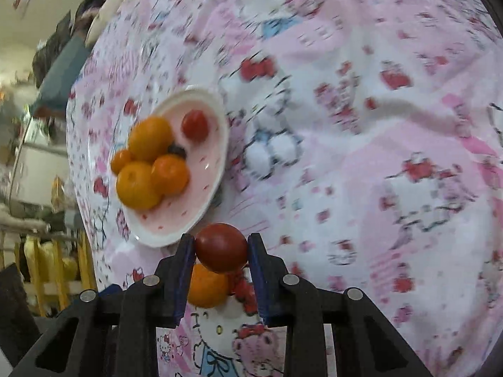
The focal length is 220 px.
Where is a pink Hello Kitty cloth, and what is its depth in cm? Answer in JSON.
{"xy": [358, 74], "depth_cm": 13.8}
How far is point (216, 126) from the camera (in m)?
0.23
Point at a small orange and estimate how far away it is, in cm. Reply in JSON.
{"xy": [137, 193], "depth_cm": 24.0}
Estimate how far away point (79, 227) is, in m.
1.63
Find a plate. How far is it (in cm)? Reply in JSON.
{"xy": [160, 226], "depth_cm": 24.8}
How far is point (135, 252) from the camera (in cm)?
28.0
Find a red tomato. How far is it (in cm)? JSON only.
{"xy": [195, 124], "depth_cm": 22.7}
